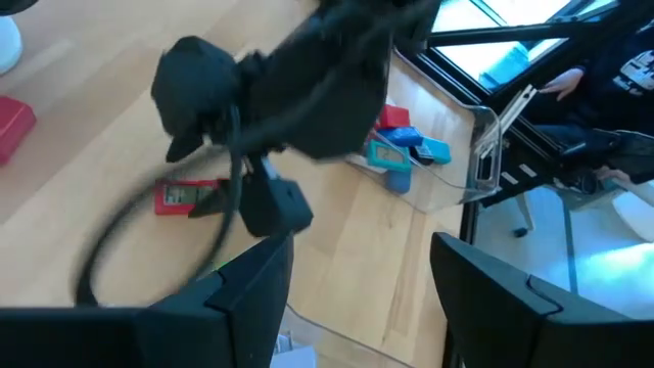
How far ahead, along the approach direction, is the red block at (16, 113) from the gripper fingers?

About 188 millimeters along the axis.

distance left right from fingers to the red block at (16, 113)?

Something like 279 millimeters to the left.

